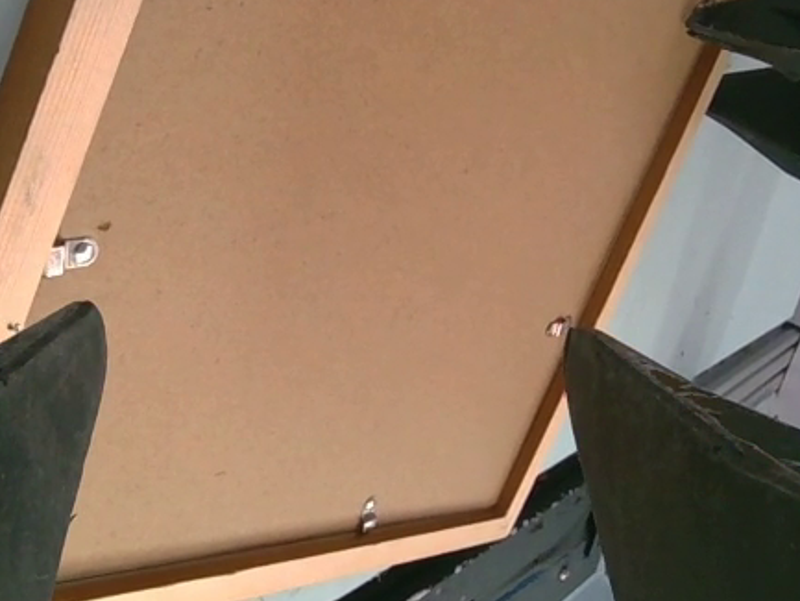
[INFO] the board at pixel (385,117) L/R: right
